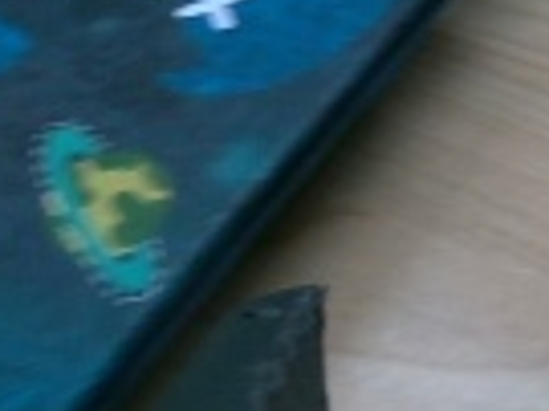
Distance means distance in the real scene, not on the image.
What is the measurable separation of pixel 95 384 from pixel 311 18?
6.0 cm

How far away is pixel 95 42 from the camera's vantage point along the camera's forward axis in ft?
0.458

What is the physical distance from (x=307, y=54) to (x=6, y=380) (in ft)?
0.189

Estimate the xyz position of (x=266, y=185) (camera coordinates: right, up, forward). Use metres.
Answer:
(0.000, 0.002, 0.119)

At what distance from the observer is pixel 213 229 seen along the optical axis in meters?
0.116

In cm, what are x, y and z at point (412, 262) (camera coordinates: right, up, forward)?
(2.2, -0.9, 14.0)

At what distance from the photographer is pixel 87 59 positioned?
0.452 ft

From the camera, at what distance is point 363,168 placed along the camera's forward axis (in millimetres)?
154

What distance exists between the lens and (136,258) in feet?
0.381

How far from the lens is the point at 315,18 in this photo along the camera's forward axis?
0.133m

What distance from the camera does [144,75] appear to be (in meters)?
0.134

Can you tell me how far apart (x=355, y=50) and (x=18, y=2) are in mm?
53

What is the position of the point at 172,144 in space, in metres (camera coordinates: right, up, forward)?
(-0.013, 0.008, 0.125)

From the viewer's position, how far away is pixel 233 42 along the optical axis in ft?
0.438

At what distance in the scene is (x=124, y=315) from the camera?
4.40 inches
